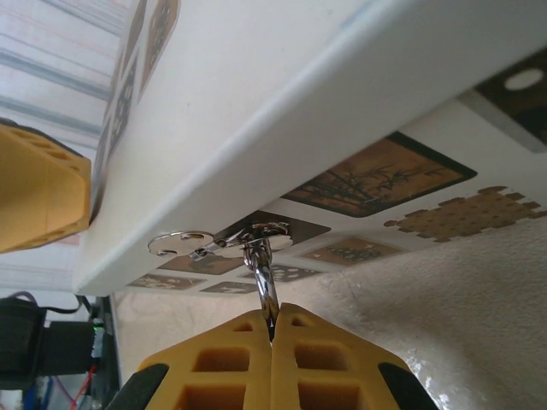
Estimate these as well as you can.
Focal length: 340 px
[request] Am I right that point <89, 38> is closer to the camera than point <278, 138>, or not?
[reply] No.
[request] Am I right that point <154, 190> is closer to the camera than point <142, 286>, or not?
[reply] Yes.
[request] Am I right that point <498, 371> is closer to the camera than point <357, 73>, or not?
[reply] No.
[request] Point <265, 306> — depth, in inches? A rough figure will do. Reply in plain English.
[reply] Somewhere near 3 inches.
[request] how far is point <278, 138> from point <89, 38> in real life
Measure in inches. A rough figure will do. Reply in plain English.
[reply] Looks like 27 inches.
